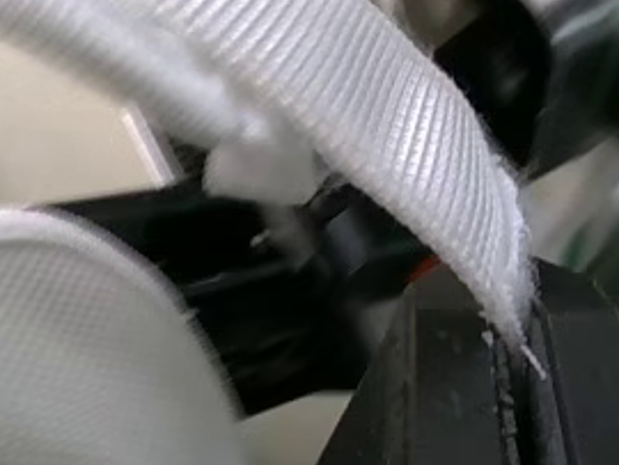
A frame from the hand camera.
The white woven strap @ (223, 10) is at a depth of 6.7 cm.
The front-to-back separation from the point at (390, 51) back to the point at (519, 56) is 4.5 cm.
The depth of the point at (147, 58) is 6.9 cm.
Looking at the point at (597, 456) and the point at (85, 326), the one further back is the point at (85, 326).
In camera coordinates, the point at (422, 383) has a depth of 6.9 cm.
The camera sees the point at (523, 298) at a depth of 7.7 cm.
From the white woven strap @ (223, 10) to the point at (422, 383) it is 3.2 cm.
